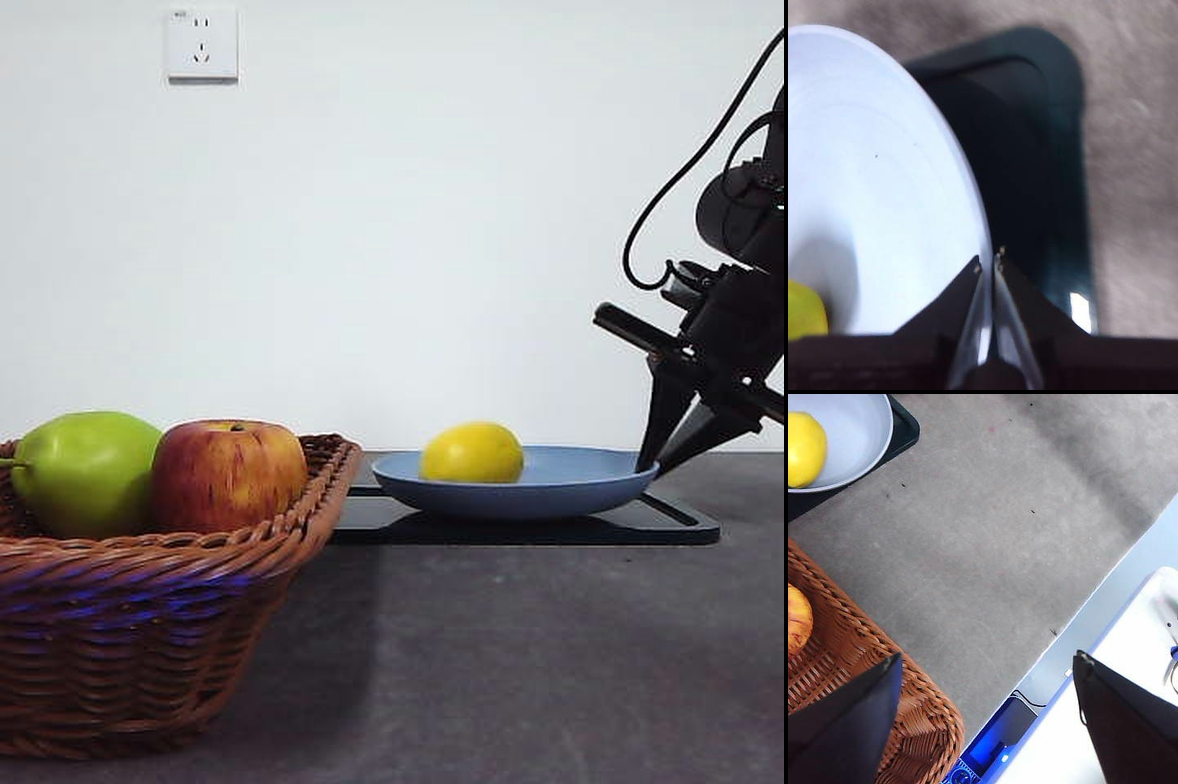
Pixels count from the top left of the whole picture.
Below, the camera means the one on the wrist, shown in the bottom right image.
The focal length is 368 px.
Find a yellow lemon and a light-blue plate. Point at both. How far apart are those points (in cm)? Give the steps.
Yellow lemon: pixel (794, 447), depth: about 35.8 cm
Light-blue plate: pixel (861, 427), depth: about 44.8 cm
Difference in the image plane: about 6.8 cm
Depth difference = 44.8 - 35.8 = 9.0 cm
Total distance = sqrt(difference in the image plane^2 + depth difference^2) = sqrt(6.8^2 + 9.0^2) = 11.3 cm
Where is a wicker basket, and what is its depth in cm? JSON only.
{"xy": [846, 662], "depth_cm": 33.7}
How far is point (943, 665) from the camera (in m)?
0.38
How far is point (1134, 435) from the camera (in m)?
0.60
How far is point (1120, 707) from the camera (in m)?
0.10
